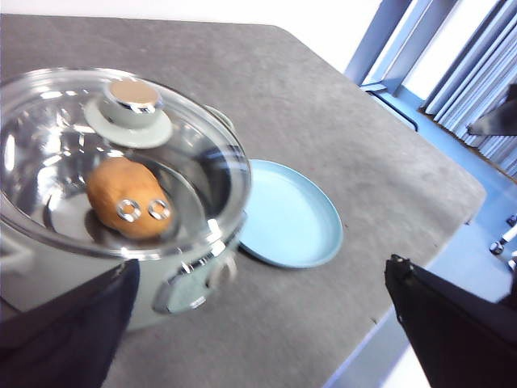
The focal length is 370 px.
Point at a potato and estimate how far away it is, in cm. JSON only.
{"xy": [119, 179], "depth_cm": 36.2}
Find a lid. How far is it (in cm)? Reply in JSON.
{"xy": [69, 119], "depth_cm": 37.6}
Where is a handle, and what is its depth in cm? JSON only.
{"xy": [17, 259], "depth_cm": 25.1}
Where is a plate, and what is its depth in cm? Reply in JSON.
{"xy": [293, 229], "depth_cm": 54.1}
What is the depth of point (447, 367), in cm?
9.9
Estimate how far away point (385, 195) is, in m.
0.71
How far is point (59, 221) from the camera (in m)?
0.37
